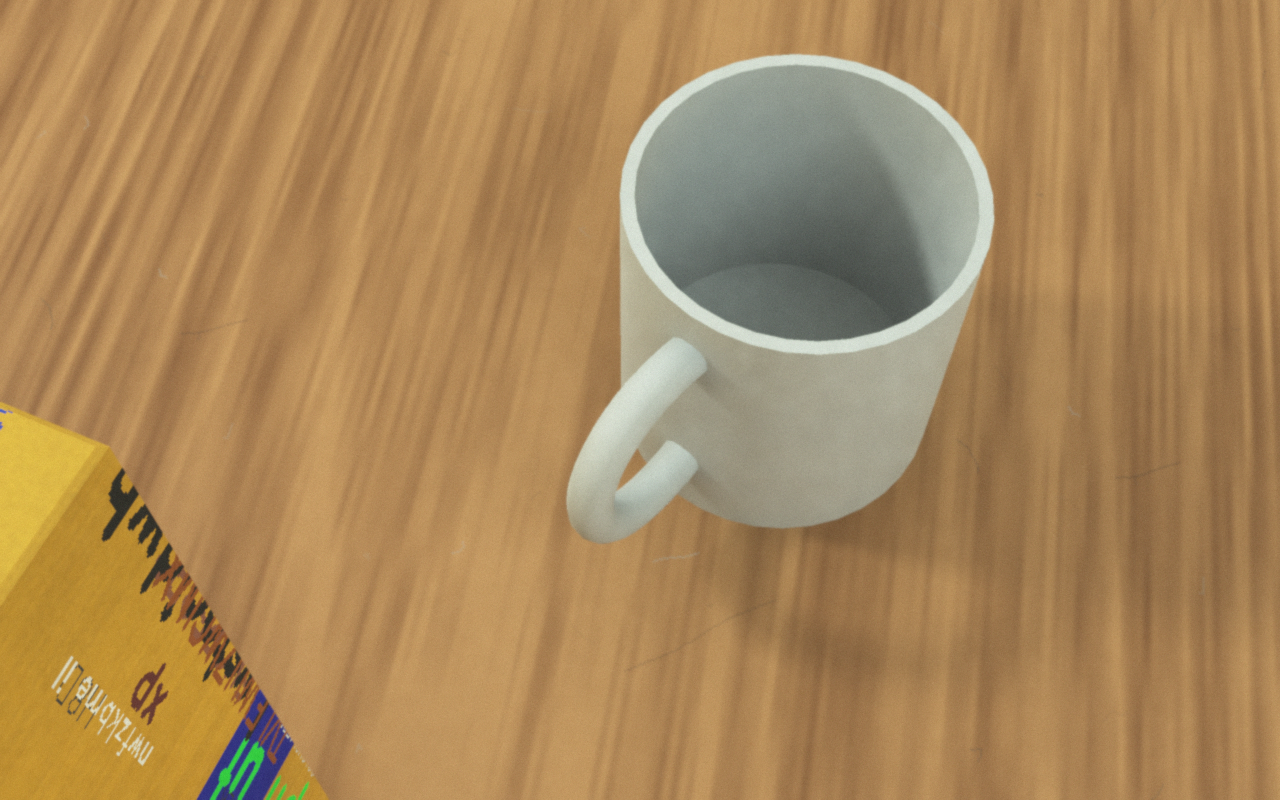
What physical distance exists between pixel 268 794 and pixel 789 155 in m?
0.198

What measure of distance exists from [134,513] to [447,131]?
28.0cm

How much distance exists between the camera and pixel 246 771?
22.3cm

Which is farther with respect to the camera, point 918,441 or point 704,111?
point 918,441

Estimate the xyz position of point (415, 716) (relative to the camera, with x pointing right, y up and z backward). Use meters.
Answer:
(-0.051, -0.071, -0.345)

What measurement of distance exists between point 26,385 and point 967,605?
9.42 inches

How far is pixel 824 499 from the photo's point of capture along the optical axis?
14.09 inches

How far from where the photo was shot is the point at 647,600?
0.359 m

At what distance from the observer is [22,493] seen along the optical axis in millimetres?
150

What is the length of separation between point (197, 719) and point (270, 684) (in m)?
0.154

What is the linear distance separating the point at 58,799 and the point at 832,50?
33.4 cm

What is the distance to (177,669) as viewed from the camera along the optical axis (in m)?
0.187

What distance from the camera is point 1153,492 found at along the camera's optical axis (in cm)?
37.4

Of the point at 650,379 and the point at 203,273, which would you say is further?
the point at 203,273

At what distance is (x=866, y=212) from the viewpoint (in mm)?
372

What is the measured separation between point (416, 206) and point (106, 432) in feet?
0.330

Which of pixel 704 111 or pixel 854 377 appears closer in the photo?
pixel 854 377

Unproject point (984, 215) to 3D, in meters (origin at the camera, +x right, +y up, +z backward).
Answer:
(0.071, 0.038, -0.316)

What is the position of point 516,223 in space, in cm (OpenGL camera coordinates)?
(-3.3, 4.8, -41.3)

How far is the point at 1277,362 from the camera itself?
0.393 meters

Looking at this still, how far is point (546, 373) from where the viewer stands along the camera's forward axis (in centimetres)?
39.0

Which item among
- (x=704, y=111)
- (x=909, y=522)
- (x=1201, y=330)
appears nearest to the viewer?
(x=704, y=111)

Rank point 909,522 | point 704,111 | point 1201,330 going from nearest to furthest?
point 704,111, point 909,522, point 1201,330
